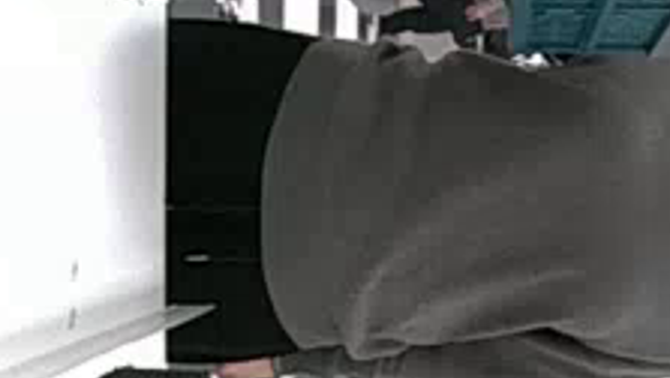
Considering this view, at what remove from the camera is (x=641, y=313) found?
65.1 centimetres

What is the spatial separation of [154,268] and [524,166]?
37.6 centimetres

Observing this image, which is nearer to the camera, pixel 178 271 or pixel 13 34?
pixel 13 34

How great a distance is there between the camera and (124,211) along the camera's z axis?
2.046 ft

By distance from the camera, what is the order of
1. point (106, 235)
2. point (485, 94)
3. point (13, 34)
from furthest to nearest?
point (485, 94), point (106, 235), point (13, 34)

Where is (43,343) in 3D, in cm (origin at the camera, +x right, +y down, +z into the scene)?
(-21.1, 11.5, 52.7)

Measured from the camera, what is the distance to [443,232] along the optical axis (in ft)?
2.136

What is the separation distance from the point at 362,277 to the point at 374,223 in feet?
0.184

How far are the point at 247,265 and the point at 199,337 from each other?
120 mm

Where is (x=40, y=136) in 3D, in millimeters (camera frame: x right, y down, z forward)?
(-211, -39, 521)

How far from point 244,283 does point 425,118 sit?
0.258 m

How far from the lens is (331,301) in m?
0.697

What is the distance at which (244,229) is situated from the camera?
27.59 inches

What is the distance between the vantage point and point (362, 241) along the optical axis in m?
0.671

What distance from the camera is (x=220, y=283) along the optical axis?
0.716 m

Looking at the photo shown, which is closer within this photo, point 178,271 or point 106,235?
point 106,235

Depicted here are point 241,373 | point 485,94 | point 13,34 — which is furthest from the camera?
point 241,373

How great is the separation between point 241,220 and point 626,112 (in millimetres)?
419

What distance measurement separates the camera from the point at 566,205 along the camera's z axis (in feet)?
2.101

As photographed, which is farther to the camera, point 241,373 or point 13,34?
point 241,373

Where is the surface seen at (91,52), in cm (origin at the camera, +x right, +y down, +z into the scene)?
(-19.4, -11.2, 57.2)

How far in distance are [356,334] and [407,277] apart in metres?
0.090

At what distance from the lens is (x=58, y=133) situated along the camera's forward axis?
21.24 inches
